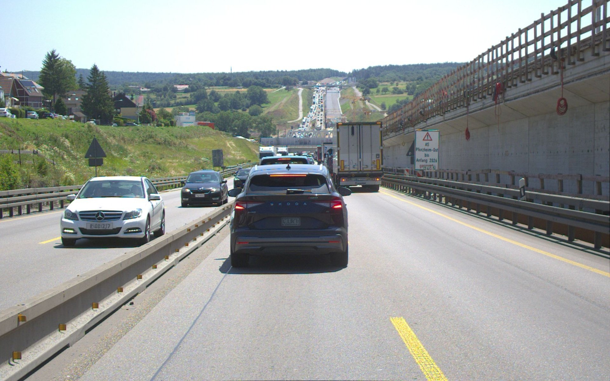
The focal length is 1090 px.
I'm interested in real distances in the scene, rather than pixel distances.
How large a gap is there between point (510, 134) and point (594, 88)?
731 inches

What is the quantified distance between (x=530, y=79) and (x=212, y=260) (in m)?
23.4

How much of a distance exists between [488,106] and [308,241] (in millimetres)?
35450

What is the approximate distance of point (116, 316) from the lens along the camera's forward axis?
36.9 feet

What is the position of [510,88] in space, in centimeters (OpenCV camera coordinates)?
(817, -386, 4281)

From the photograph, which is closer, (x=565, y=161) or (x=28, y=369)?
(x=28, y=369)

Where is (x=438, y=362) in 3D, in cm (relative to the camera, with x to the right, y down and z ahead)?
(107, 138, 861)

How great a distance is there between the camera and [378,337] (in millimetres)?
9815

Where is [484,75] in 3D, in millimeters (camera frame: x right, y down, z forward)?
(8415, -5143, 50481)

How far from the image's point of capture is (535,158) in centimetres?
4410

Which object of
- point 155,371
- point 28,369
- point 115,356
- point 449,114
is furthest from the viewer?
point 449,114

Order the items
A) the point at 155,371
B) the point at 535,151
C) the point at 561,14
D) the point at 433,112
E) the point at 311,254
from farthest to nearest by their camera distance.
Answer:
the point at 433,112 → the point at 535,151 → the point at 561,14 → the point at 311,254 → the point at 155,371

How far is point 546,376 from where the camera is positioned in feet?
26.1

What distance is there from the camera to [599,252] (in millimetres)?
19381

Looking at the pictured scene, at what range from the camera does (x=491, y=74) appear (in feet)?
157

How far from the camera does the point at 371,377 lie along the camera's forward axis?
7.88 m

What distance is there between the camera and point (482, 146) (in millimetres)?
58972

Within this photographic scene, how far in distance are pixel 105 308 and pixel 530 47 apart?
30.6 meters

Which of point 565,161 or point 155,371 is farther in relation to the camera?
point 565,161

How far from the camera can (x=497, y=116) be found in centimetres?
5093

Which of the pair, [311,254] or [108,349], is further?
[311,254]

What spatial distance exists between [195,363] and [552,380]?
273 centimetres

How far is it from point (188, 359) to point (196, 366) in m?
0.31
